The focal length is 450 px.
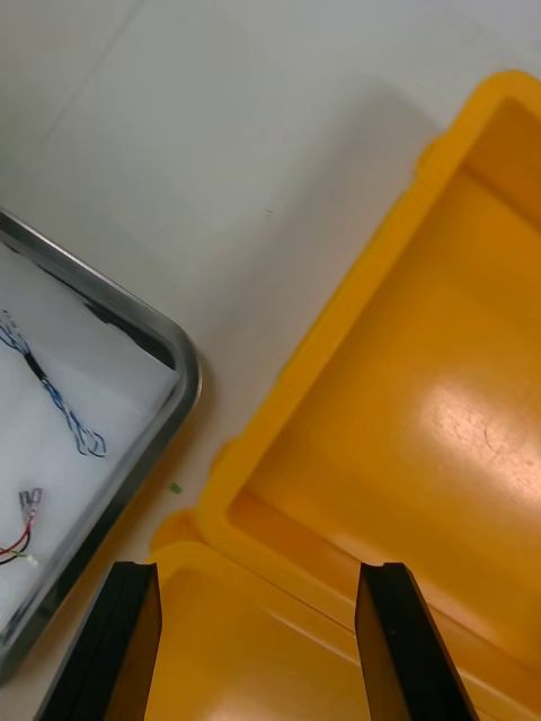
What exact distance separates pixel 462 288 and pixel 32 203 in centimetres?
28.9

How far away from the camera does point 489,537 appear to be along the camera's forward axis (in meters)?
0.321

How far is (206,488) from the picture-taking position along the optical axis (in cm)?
22.9

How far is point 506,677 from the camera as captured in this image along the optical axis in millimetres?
285

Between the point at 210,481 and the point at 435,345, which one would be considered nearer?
the point at 210,481

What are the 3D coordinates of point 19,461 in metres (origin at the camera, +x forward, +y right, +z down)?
(0.276, -0.151, 0.063)

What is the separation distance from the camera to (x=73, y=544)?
0.270 m

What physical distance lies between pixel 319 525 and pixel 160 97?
0.985 ft

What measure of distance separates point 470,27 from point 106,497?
0.394 meters

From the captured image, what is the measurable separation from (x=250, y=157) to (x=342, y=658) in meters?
0.351

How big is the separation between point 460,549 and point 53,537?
10.99 inches

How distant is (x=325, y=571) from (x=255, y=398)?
11.3cm

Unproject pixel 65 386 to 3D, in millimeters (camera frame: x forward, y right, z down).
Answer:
(277, -122, 17)

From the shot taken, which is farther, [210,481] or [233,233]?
[233,233]

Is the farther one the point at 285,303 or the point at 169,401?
the point at 285,303

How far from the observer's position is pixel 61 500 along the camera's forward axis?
27.9 cm

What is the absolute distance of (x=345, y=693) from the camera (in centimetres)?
31.5

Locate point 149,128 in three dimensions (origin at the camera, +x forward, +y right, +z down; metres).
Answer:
(0.280, -0.071, -0.146)

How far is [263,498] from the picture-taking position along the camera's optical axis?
0.980 ft

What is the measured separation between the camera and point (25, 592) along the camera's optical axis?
0.913 feet

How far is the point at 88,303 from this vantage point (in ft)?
0.906
